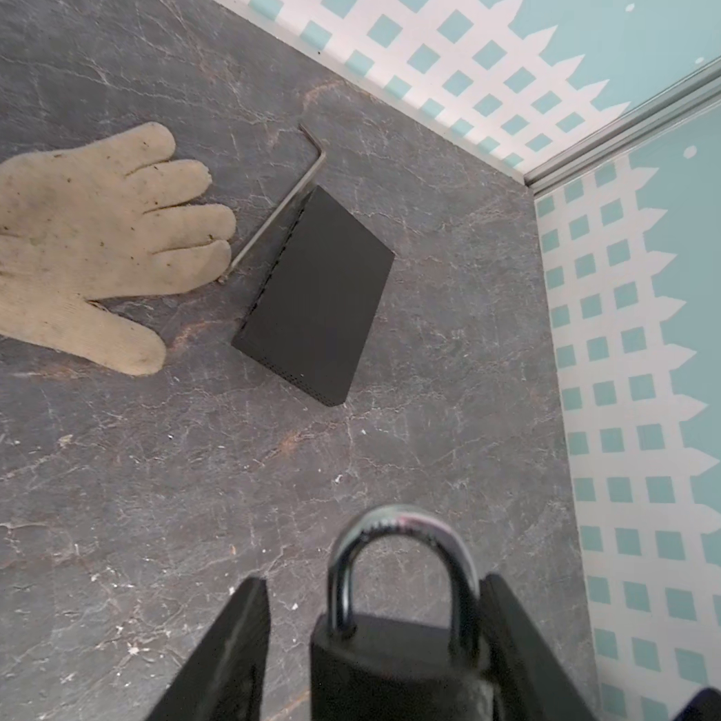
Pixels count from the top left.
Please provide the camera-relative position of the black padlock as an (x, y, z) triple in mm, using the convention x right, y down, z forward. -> (5, 52, 74)
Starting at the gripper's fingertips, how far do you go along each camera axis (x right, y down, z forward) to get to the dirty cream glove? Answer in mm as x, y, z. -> (-205, -109, 196)
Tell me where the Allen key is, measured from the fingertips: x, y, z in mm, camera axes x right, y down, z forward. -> (-79, -156, 314)
